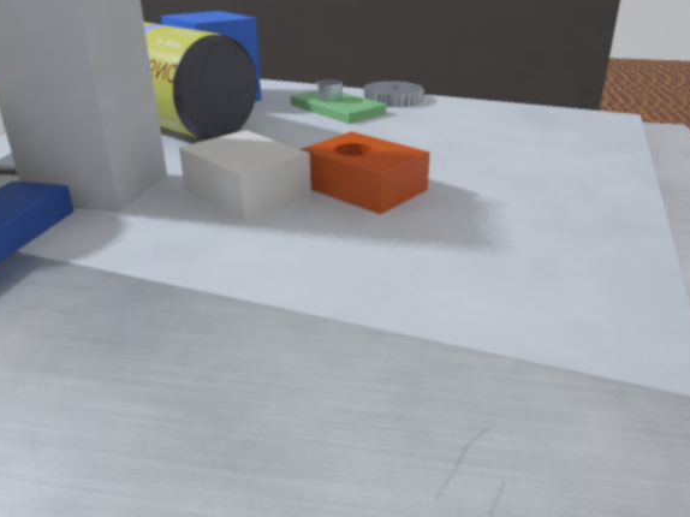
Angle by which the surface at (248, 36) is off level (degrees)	90 deg
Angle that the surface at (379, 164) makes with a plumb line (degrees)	90 deg
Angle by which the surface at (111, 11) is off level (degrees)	90 deg
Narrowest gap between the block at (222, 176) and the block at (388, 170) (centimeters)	0.6 cm
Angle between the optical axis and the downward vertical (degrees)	60 deg
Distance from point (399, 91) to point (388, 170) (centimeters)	22.6 cm
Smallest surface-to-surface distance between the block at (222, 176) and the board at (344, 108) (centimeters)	11.9 cm
